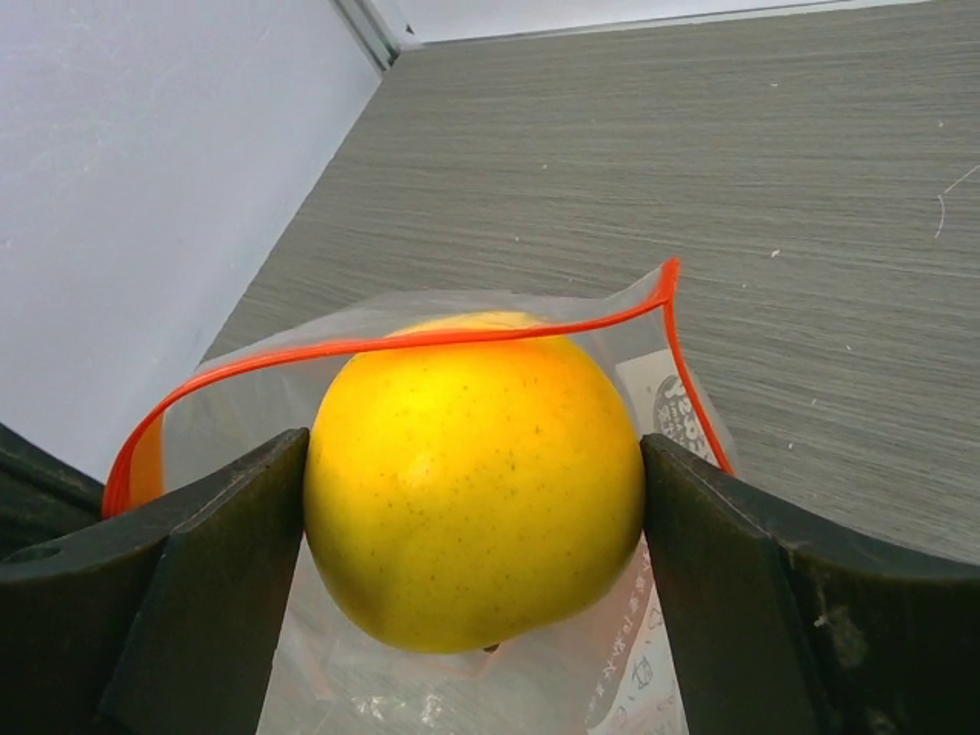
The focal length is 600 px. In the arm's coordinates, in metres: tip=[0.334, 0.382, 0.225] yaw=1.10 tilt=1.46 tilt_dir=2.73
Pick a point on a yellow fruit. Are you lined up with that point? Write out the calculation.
Yellow fruit: pixel (475, 470)
Spot straight below the gripper: (472, 446)
Gap right in the picture ~ 0.014 m
Gap up in the picture ~ -0.020 m
Picture right, in the arm's axes = (cos(yaw), sin(yaw)) = (cos(1.10), sin(1.10)) = (0.454, 0.891)
Picture up, in the arm's axes = (-sin(yaw), cos(yaw)) = (-0.891, 0.454)
Move = gap right * picture right + gap up * picture up = 0.014 * (0.454, 0.891) + (-0.020) * (-0.891, 0.454) = (0.024, 0.003) m
Goal = tip + move = (0.334, 0.382) + (0.024, 0.003) = (0.358, 0.385) m
Length of the move = sqrt(0.024**2 + 0.003**2) = 0.024 m
Lined up (within 0.02 m)? 0.024 >= 0.02, so no
